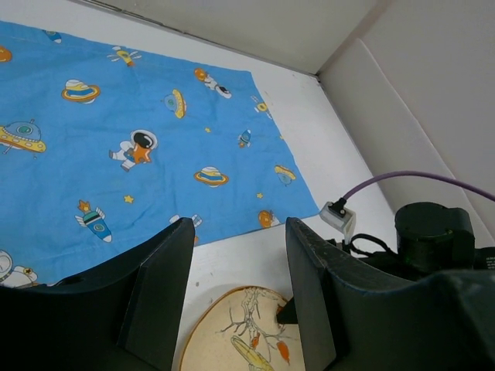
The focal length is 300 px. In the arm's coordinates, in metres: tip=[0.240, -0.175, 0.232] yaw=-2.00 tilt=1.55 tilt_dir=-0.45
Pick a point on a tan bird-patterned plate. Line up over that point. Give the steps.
Tan bird-patterned plate: pixel (237, 336)
Spot straight below the gripper: (122, 322)
Gap right in the image ≈ 0.135 m
Gap up in the image ≈ 0.003 m
Image right, in the arm's axes = (cos(yaw), sin(yaw)) = (cos(-2.00), sin(-2.00)) = (-0.416, -0.909)
Image up, in the arm's axes = (-sin(yaw), cos(yaw)) = (0.909, -0.416)
Move = gap right · image right + gap up · image up = 0.135 · (-0.416, -0.909) + 0.003 · (0.909, -0.416) = (-0.053, -0.124) m
Target = tip + move = (0.240, -0.175) + (-0.053, -0.124) = (0.187, -0.299) m
Distance to move = √((-0.053)² + (-0.124)²) = 0.135 m
Lined up to begin with (within 0.02 m)? 0.135 ≥ 0.02, so no
